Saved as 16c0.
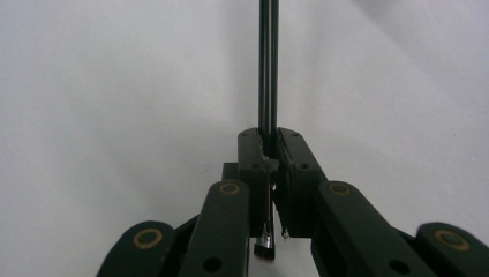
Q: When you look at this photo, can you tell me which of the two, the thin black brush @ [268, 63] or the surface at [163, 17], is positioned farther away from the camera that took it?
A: surface at [163, 17]
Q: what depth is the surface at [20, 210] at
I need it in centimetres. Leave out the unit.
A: 14
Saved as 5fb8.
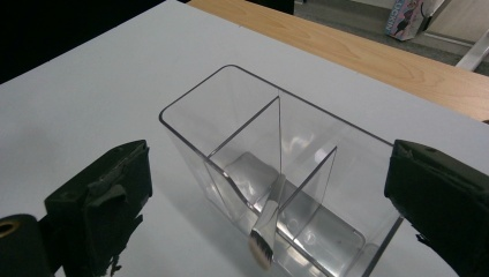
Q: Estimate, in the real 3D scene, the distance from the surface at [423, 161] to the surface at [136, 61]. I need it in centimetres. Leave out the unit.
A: 38
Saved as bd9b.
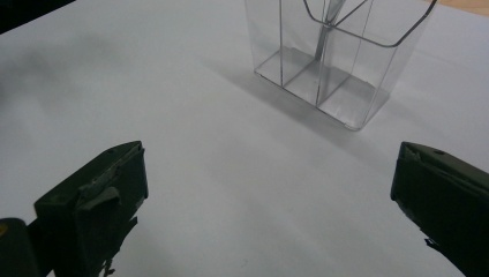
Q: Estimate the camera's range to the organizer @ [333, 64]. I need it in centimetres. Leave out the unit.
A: 18
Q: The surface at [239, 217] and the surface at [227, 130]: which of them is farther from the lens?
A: surface at [227, 130]
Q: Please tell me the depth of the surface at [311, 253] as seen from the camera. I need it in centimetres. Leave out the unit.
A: 17
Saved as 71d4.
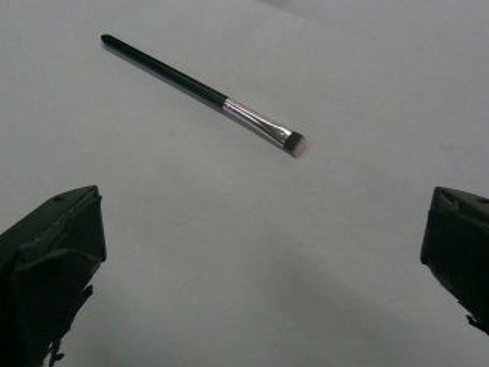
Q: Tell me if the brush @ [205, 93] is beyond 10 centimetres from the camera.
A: Yep.
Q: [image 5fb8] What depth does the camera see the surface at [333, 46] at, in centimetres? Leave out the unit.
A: 36
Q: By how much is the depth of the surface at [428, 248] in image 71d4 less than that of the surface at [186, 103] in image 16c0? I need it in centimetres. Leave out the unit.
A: 5
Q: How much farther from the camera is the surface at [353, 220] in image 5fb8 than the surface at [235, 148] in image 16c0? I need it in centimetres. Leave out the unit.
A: 6
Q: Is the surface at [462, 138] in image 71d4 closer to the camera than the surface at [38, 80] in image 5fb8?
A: Yep.
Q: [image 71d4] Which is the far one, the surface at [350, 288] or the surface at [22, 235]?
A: surface at [350, 288]
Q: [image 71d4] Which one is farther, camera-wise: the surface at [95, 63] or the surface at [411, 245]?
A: surface at [95, 63]
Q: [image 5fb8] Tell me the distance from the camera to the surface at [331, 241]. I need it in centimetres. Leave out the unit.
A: 18
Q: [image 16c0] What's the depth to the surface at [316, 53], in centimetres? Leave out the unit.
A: 13
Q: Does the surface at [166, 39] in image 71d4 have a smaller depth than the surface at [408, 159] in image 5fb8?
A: Nope.
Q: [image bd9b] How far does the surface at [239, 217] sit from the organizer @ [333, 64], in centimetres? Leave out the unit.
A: 13
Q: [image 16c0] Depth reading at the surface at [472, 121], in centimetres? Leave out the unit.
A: 12
